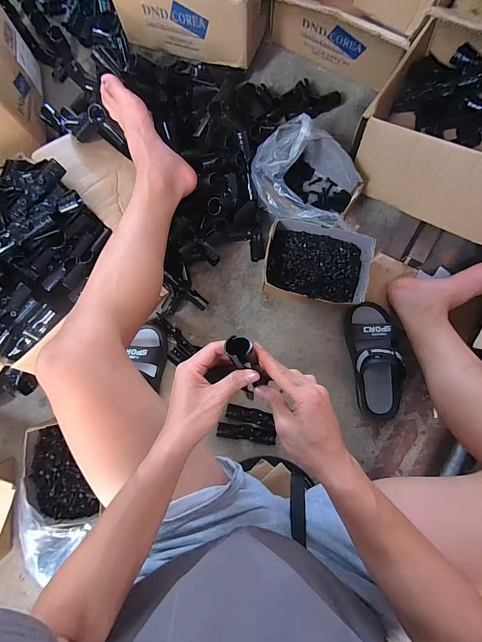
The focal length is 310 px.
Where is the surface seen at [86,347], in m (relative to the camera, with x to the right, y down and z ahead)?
(-0.221, 0.038, 0.442)

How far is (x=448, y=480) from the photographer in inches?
18.26

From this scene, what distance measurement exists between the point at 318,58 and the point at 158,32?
0.378 meters

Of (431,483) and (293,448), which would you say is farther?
(431,483)

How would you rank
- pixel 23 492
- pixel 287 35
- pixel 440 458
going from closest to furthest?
1. pixel 23 492
2. pixel 440 458
3. pixel 287 35

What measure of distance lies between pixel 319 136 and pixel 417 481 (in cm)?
66.1

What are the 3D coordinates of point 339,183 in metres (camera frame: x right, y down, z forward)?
(0.230, -0.320, 0.722)

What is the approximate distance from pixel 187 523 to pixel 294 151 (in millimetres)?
671

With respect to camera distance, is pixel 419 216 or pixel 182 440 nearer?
pixel 182 440

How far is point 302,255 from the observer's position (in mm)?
672

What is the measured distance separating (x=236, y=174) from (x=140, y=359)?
0.432 meters

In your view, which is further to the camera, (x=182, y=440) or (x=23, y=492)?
(x=23, y=492)

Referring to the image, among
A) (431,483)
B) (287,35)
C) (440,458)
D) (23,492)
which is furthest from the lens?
(287,35)

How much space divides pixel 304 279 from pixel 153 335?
1.158 feet

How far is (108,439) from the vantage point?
436mm

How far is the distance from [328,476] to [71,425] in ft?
1.145

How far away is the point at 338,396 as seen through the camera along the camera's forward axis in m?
0.691

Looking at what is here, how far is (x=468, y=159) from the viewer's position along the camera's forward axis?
55.8 cm

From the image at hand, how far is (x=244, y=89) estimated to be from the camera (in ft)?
2.383

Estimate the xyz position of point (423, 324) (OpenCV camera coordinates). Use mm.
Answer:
(350, 7, 595)

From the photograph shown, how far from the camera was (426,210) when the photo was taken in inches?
25.62

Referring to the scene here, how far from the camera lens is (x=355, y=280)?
664 millimetres

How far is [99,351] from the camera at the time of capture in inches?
17.73
